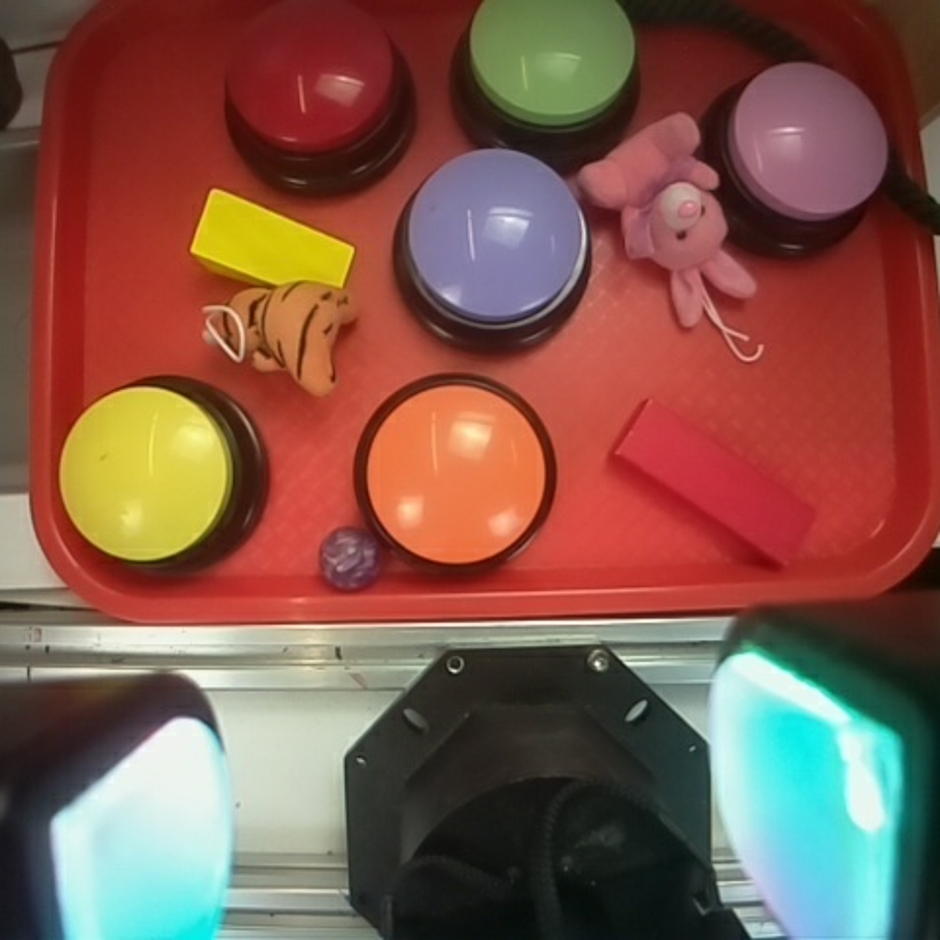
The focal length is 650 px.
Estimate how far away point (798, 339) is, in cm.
29.5
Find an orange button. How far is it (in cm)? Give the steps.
Pixel: (459, 470)
Edges: (401, 554), (510, 391)
Size in pixels = √((510 − 401)² + (554 − 391)²) = 196 px
Actual size ≈ 7.9 cm
Distance from the camera = focal length × actual size / size in pixels = 650 × 7.9 / 196 = 26.2 cm
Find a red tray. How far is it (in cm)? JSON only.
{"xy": [858, 392], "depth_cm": 29.6}
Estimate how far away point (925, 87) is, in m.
0.29
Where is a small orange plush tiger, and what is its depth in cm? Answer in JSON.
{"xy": [294, 329], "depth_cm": 24.7}
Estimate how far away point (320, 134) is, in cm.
26.7
